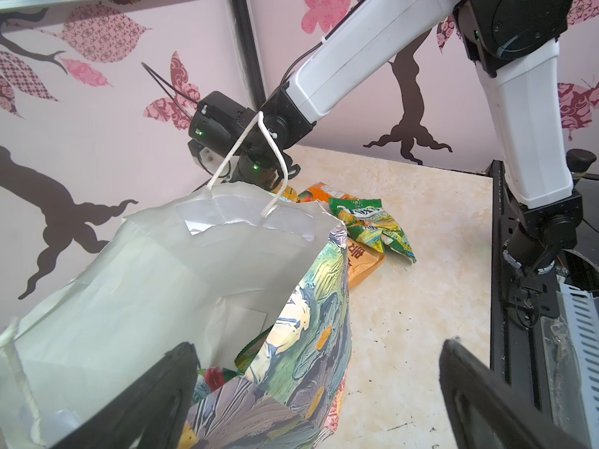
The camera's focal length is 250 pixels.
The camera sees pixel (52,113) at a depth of forty-eight centimetres.
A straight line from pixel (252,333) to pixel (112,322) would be twenty centimetres long.
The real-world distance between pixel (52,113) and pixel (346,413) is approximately sixty-seven centimetres.
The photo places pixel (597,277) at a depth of thirty-seven centimetres.
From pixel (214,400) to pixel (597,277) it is fifty-seven centimetres.
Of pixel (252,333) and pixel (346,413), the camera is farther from pixel (252,333).
